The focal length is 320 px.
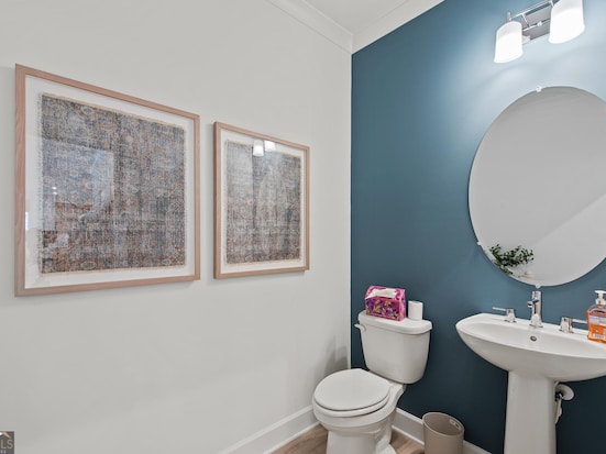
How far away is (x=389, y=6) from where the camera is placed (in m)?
2.06

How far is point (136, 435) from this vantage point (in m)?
1.37

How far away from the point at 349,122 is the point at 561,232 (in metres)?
1.47

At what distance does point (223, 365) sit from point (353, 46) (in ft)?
7.55

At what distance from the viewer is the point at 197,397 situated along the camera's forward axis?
1551 millimetres

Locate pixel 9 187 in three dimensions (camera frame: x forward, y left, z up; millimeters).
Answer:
(1095, 1017, 137)

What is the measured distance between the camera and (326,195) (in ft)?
7.29

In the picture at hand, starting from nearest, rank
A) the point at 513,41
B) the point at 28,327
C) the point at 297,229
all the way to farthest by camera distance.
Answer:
the point at 28,327
the point at 513,41
the point at 297,229

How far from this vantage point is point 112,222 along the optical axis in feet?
4.28

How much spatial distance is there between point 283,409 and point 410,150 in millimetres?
1762

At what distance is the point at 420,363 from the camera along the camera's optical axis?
6.05 feet

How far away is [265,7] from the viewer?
72.3 inches

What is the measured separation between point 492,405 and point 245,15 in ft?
7.98

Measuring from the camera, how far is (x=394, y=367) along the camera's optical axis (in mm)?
1828

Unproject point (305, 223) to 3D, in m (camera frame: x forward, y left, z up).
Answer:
(2.06, -0.01, 0.02)

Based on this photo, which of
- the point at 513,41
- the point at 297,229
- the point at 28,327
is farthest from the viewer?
the point at 297,229

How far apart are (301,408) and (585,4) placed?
2.50m

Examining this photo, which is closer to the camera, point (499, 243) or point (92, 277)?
point (92, 277)

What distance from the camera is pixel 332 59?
7.37ft

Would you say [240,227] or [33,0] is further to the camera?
[240,227]

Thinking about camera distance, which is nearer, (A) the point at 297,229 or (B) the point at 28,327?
(B) the point at 28,327

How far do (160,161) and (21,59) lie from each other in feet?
1.83

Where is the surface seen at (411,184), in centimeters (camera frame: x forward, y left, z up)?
(202, -68, 27)
